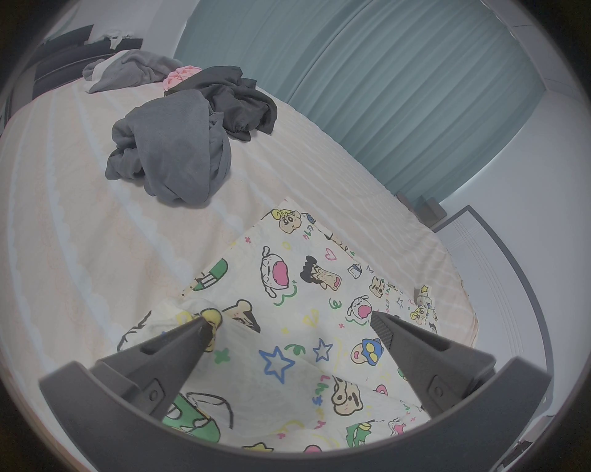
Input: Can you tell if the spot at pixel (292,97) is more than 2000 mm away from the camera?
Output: nope
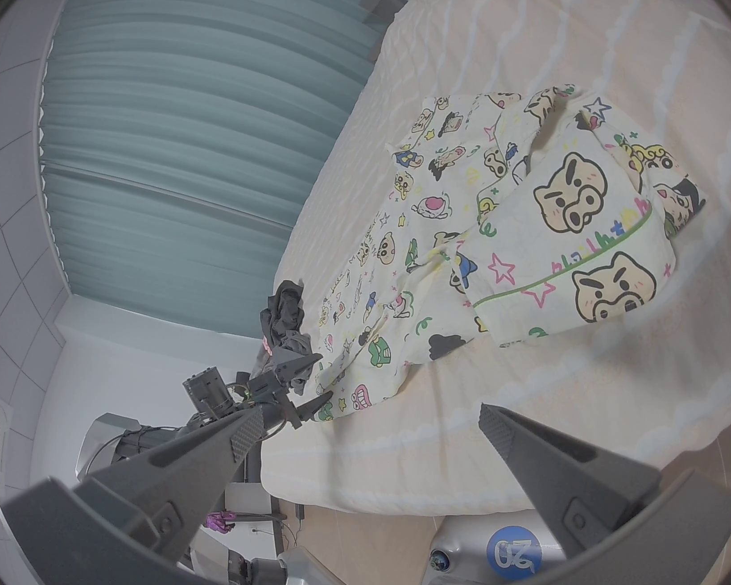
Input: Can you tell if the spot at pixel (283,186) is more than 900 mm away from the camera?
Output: yep
